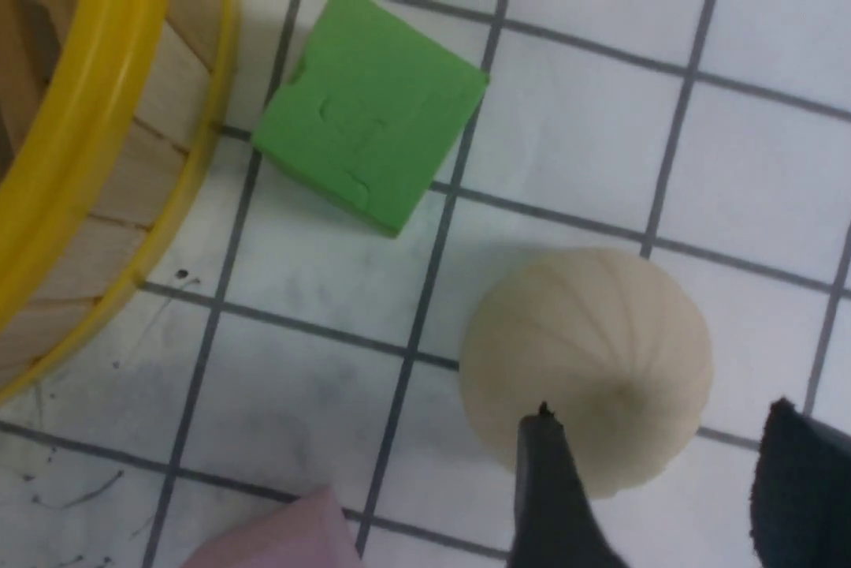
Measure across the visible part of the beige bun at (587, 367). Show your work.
Real size: about 5.1 cm
Edges: (466, 330), (705, 404)
Size in the image = sqrt((705 - 466)^2 + (404 - 330)^2) = 250 px
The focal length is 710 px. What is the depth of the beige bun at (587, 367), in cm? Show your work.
Depth = focal length * real size / size in the image = 710 * 5.1 / 250 = 14.5 cm
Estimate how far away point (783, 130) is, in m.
0.18
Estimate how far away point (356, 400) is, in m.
0.17
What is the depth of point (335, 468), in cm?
17.5
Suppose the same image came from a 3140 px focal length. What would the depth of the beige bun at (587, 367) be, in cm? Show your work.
Depth = focal length * real size / size in the image = 3140 * 5.1 / 250 = 64.1 cm
